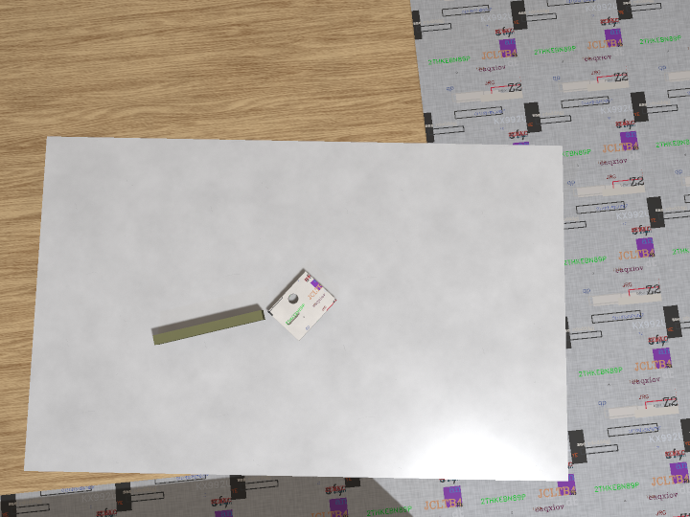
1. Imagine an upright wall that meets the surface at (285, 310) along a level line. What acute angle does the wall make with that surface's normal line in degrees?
0 degrees.
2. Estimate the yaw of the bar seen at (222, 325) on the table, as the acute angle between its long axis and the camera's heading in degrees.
76 degrees.
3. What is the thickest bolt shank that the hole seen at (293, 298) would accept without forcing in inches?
0.5 inches.
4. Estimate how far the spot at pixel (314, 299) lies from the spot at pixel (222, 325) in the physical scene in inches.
4.7 inches.
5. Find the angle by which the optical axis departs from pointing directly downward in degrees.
6 degrees.
